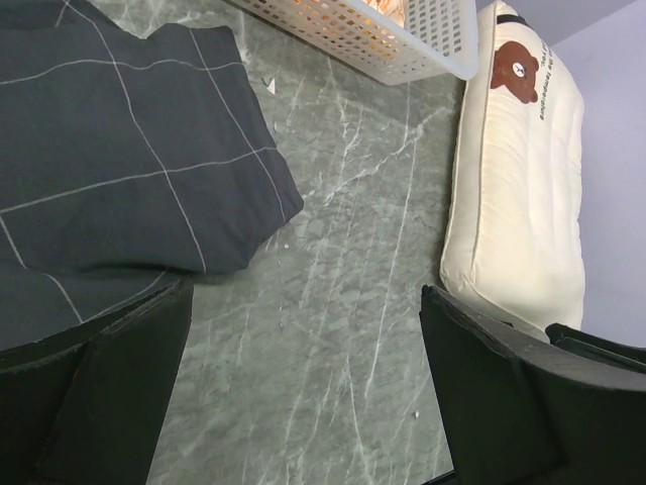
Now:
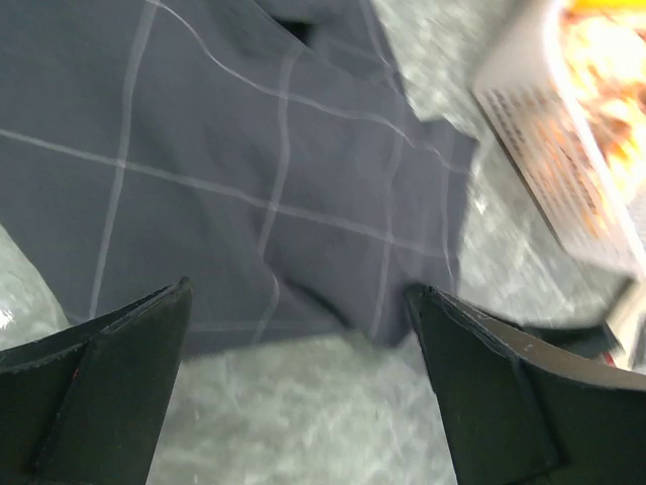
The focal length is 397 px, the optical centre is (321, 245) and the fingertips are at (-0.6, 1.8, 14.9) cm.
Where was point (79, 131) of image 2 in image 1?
out of view
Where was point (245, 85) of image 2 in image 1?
out of view
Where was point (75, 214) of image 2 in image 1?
out of view
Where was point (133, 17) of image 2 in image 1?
out of view
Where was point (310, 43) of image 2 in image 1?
out of view
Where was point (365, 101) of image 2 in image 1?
[53, 49]
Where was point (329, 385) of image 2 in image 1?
[213, 329]
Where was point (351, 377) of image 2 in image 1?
[231, 309]
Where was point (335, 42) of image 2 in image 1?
out of view
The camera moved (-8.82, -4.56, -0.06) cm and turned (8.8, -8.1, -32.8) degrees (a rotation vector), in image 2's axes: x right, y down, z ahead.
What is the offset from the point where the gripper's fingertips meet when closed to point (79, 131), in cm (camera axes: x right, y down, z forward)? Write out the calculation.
Same point in image 1: out of view, so can't triangulate
Depth: about 20.0 cm
Right of the camera: about -12.4 cm
Down from the camera: about -5.8 cm
From the fingertips = (right, down, depth) - fingertips = (-12.4, -5.8, 20.0) - (-0.6, 1.8, 14.9) = (-11.8, -7.6, 5.1) cm
Between the fingers? no
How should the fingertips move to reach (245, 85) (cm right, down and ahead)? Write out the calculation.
Same point in image 1: out of view, so can't triangulate
Depth: about 24.6 cm
Right of the camera = (x - centre x) * depth / focal length = (245 - 321) * 24.6 / 397 = -4.7 cm
Down from the camera = (y - centre y) * depth / focal length = (85 - 245) * 24.6 / 397 = -9.9 cm
From the fingertips = (right, down, depth) - fingertips = (-4.7, -9.9, 24.6) - (-0.6, 1.8, 14.9) = (-4.1, -11.7, 9.7) cm
Between the fingers? no
